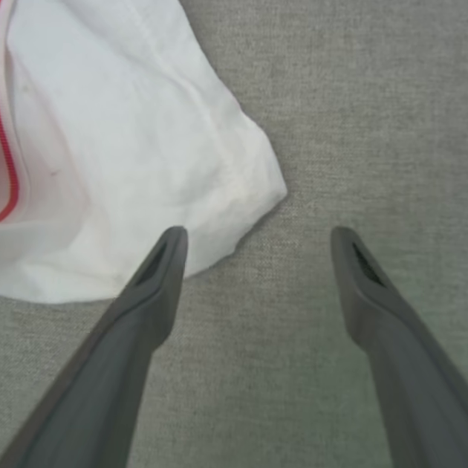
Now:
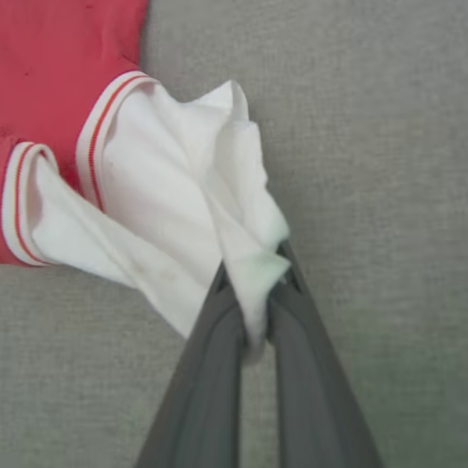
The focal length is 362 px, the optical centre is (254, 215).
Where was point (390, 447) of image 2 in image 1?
[368, 385]
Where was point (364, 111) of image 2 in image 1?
[410, 26]
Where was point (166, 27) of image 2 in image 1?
out of view
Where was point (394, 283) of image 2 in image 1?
[405, 233]
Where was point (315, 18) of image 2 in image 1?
out of view
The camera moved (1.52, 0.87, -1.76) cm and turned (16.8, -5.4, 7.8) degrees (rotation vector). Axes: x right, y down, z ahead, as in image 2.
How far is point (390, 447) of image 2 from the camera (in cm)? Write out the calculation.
Match in image 1: (368, 385)
Lens distortion: too large to triangulate
Depth ≈ 11.4 cm
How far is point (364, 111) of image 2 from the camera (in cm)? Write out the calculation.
Match in image 1: (410, 26)
Lens distortion: small
Without the rotation = (410, 26) rotated by (-16.8, 5.4, -7.8) degrees = (414, 122)
Disparity in x = 414 − 364 = 50 px
Pixels from centre = 414 − 254 = 160 px
Depth = (focal length × move right − pixels from centre × move ahead) ÷ disparity = (362 × 1.52 − 160 × (-1.76)) ÷ 50 = (550.24 − (-281.6)) ÷ 50 = 831.84 ÷ 50 = 16.6 cm
